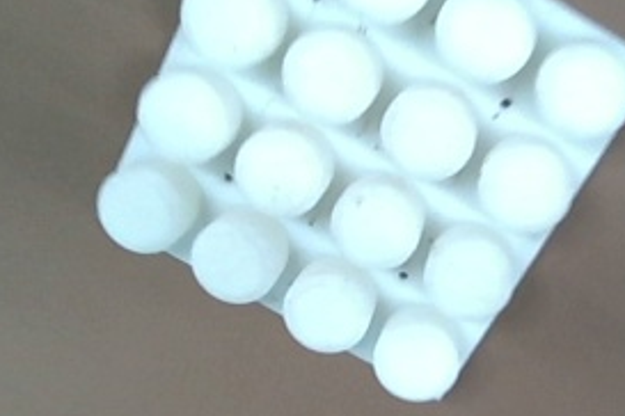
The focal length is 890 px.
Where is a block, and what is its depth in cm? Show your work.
Location: (378, 115)
Edge pixels: (179, 26), (543, 243)
Span in the image = sqrt((543 - 179)^2 + (243 - 26)^2) = 424 px
Actual span: about 12.3 cm
Distance from the camera = focal length * actual span / span in the image = 890 * 12.3 / 424 = 25.8 cm
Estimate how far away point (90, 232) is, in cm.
29.2
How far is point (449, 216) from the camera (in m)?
0.274
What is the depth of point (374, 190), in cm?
25.8
